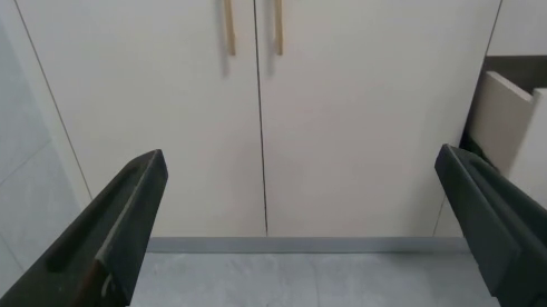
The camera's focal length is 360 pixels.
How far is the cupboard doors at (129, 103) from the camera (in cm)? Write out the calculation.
True size ≈ 39.5 cm
Edges: (57, 107), (257, 97)
Size in the image = sqrt((257 - 57)^2 + (107 - 97)^2) = 200 px
Depth = focal length * true size / size in the image = 360 * 39.5 / 200 = 71.1 cm
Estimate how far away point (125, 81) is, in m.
0.69
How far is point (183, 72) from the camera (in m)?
0.68
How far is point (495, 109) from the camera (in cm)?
65.7
